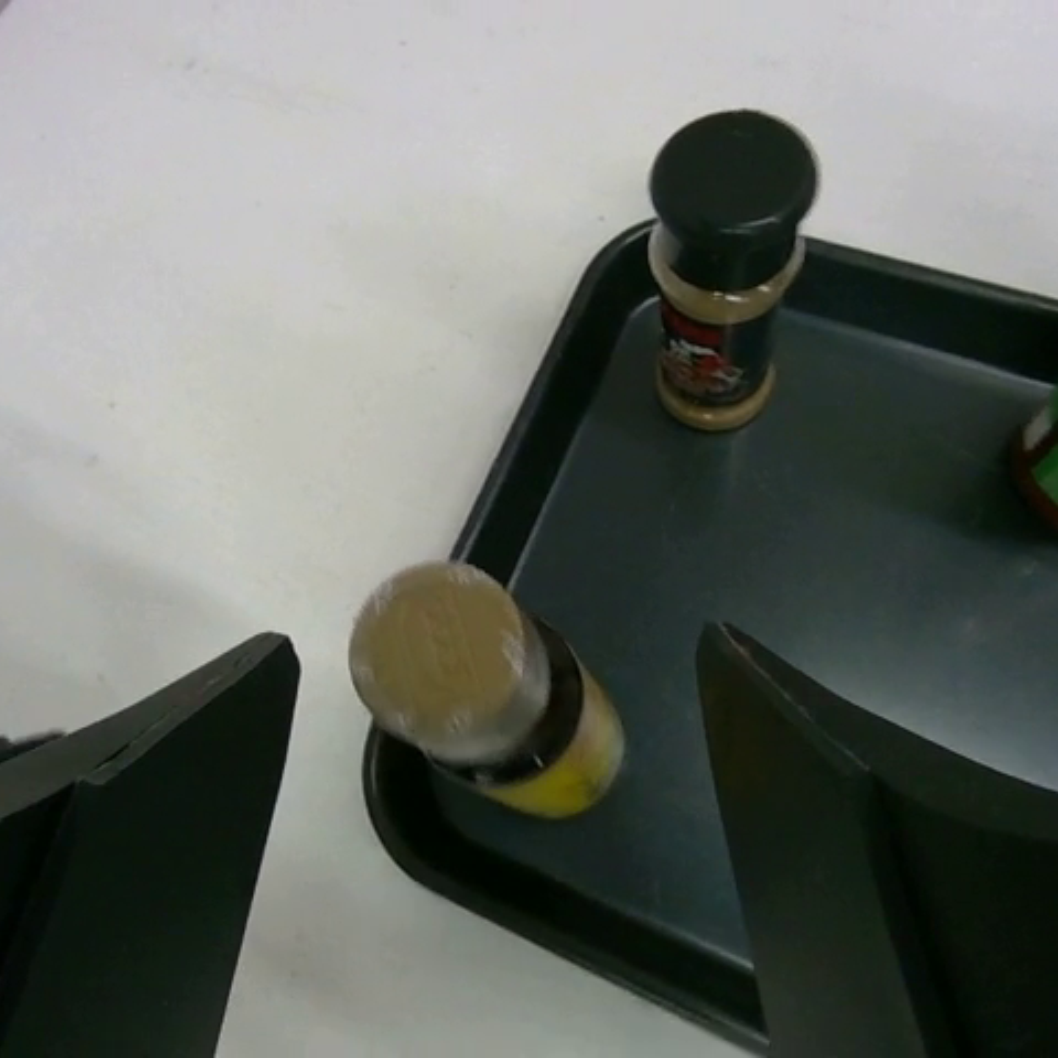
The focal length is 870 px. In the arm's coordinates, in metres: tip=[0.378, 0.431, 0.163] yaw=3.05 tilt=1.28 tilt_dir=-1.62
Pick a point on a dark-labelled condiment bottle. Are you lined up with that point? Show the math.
Dark-labelled condiment bottle: at (472, 682)
Going straight down, the gripper lands at: (495, 649)
Offset right in the image ≈ 0.000 m
Offset up in the image ≈ -0.010 m
Image right, in the arm's axes = (cos(yaw), sin(yaw)) = (cos(3.05), sin(3.05)) = (-0.996, 0.091)
Image up, in the arm's axes = (-sin(yaw), cos(yaw)) = (-0.091, -0.996)
Move = offset right × image right + offset up × image up = 0.000 × (-0.996, 0.091) + (-0.010) × (-0.091, -0.996) = (0.001, 0.010) m
Goal = tip + move = (0.378, 0.431) + (0.001, 0.010) = (0.379, 0.441) m
Distance to move = √(0.001² + 0.010²) = 0.010 m
Lined up (within 0.02 m)? 0.010 < 0.02, so yes
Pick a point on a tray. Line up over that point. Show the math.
Tray: at (856, 527)
Going straight down, the gripper lands at: (495, 649)
Offset right in the image ≈ 0.096 m
Offset up in the image ≈ 0.072 m
Image right, in the arm's axes = (cos(yaw), sin(yaw)) = (cos(3.05), sin(3.05)) = (-0.996, 0.091)
Image up, in the arm's axes = (-sin(yaw), cos(yaw)) = (-0.091, -0.996)
Move = offset right × image right + offset up × image up = 0.096 × (-0.996, 0.091) + 0.072 × (-0.091, -0.996) = (-0.102, -0.063) m
Goal = tip + move = (0.378, 0.431) + (-0.102, -0.063) = (0.276, 0.368) m
Distance to move = √((-0.102)² + (-0.063)²) = 0.120 m
Already lined up (within 0.02 m)? 0.120 ≥ 0.02, so no
